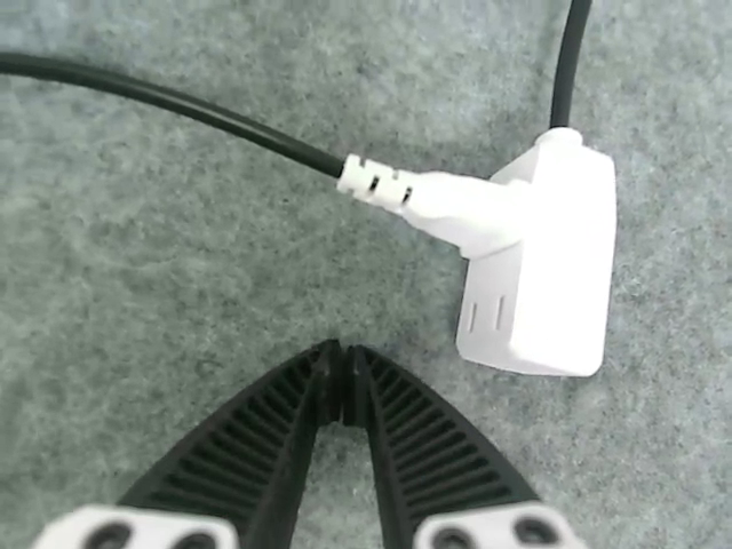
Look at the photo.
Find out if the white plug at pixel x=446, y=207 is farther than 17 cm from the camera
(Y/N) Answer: N.
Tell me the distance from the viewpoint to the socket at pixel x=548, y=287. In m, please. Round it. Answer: 0.11 m.
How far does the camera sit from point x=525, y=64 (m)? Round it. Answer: 0.15 m.
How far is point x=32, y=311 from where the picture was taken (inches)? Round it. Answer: 5 in.
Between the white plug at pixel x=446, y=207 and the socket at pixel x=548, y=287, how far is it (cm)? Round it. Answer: 3 cm.
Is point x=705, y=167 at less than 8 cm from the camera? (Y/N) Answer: N.
